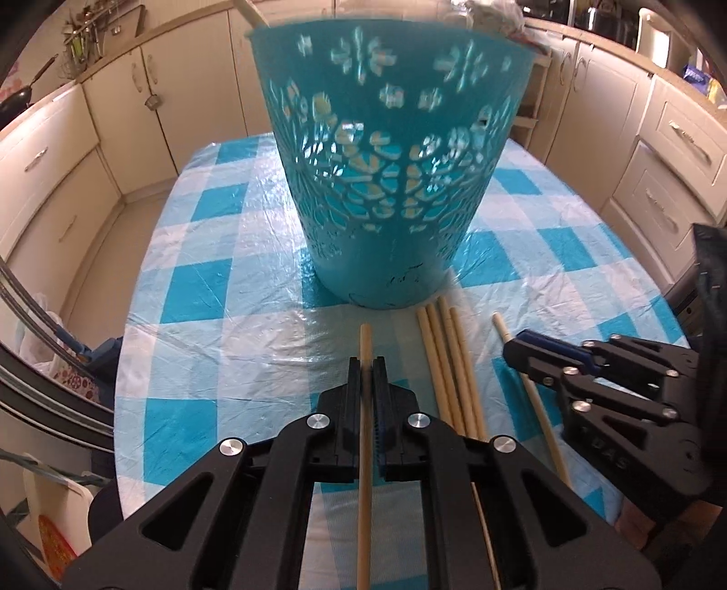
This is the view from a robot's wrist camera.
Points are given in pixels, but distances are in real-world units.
Straight-line distance, the point at <479, 471> to the point at <202, 115>? 1.230 m.
From where the camera sits, does the point at <202, 115> lie nearer than the point at <426, 434>? Write 1 for yes and 0 for no. 0
Does the point at <479, 471> fall at a range of less than 0.03 m from the camera? Write 1 for yes and 0 for no. 0
Could you estimate how far the point at <173, 210> is from the camera? 0.237 m.
Does the point at <137, 318> appear deeper in the image than the point at <539, 409>? Write 1 for yes and 0 for no. 1
the depth at the point at <368, 256>? 0.134 m.
So how far is the point at <368, 256> from the point at <426, 434>? 0.087 m.
